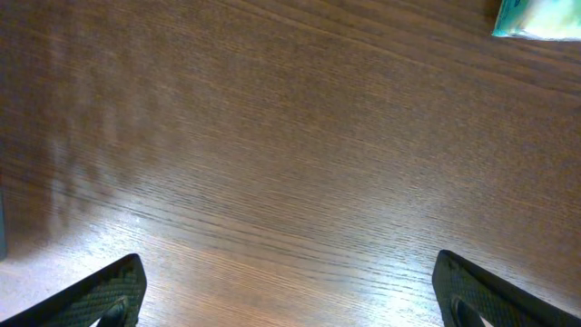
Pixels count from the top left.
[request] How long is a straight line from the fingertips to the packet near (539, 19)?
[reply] about 14.5 centimetres
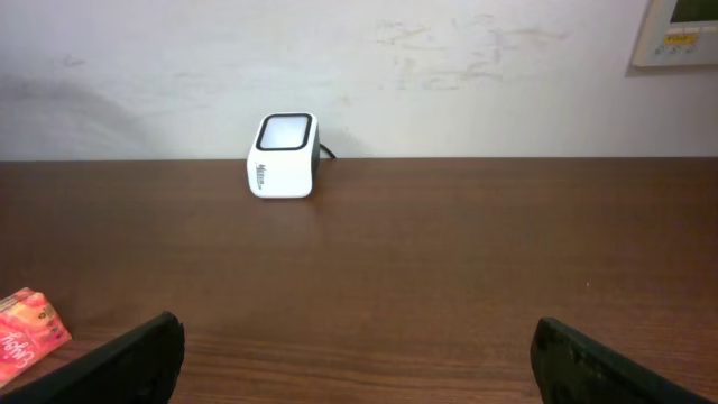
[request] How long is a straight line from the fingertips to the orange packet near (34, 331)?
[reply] about 32.3 centimetres
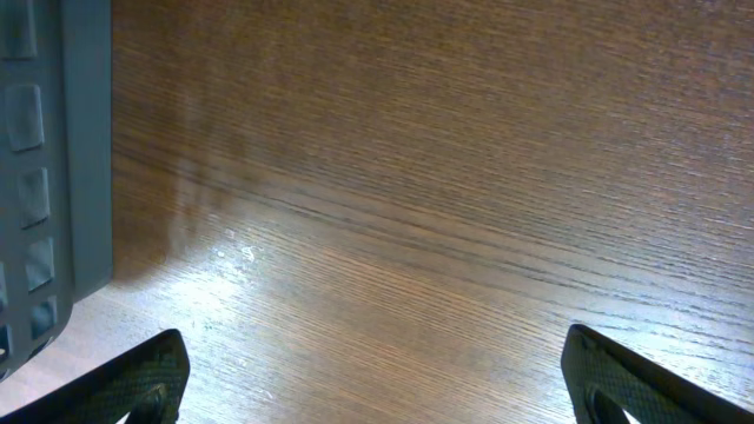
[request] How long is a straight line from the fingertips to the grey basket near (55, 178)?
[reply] about 17.5 centimetres
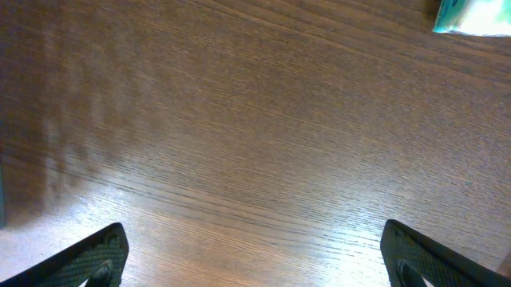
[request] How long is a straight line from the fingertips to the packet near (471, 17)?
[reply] about 14.5 centimetres
